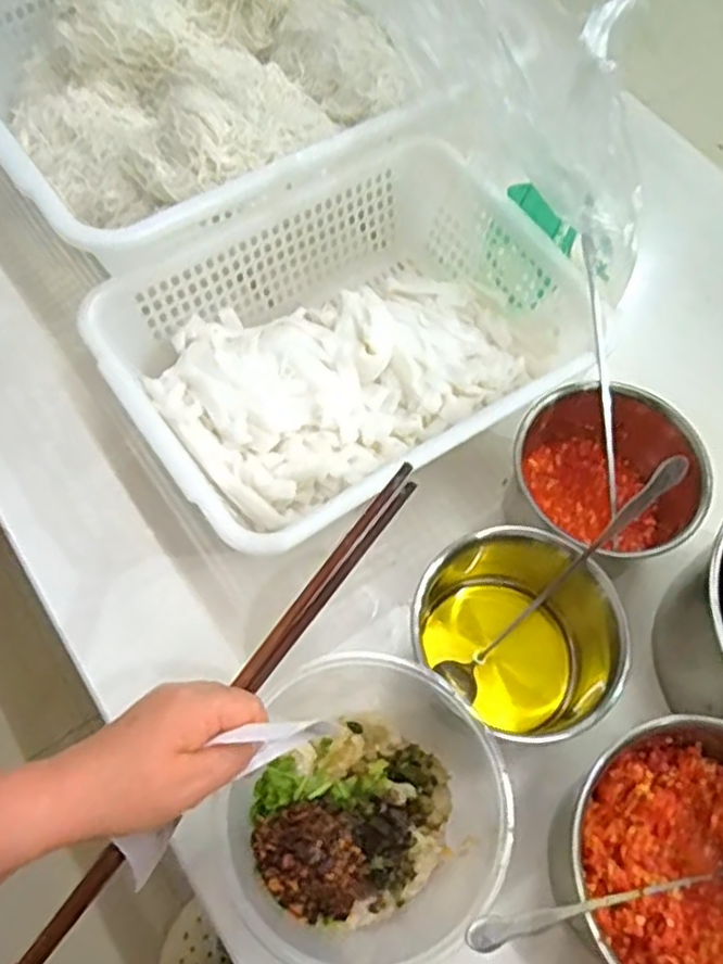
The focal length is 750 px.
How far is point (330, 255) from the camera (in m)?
0.565
